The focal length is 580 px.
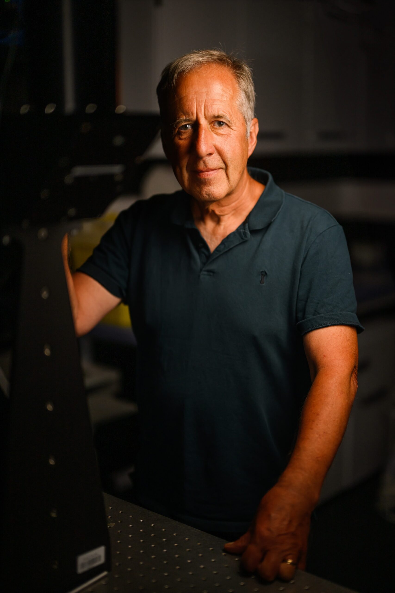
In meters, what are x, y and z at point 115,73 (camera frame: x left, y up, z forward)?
(0.20, 0.55, 1.43)

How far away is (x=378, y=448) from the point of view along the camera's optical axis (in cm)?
248

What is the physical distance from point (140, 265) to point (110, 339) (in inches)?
33.6

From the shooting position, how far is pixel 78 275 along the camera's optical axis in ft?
3.77

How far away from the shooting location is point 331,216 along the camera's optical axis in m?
1.00

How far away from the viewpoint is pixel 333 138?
2.55 meters

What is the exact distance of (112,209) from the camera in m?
1.91

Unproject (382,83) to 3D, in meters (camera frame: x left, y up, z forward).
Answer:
(-0.85, 0.98, 2.67)

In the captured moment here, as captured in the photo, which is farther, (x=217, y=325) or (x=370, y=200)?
(x=370, y=200)

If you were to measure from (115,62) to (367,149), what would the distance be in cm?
170

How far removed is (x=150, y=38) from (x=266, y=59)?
552 millimetres

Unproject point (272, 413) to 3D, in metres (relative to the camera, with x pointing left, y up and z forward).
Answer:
(-0.13, -0.21, 1.03)

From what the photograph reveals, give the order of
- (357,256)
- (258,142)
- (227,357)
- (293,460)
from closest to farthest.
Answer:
(293,460) < (227,357) < (258,142) < (357,256)

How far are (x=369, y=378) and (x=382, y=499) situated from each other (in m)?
0.49

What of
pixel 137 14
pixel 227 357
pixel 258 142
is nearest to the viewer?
pixel 227 357

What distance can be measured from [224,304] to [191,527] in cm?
38

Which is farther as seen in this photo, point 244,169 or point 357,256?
point 357,256

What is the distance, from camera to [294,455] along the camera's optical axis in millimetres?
823

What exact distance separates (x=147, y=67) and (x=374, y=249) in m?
1.55

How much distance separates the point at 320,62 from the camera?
7.75 feet

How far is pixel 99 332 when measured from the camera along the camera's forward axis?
6.48ft

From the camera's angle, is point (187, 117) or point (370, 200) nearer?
point (187, 117)

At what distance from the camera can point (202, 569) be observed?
0.68 metres
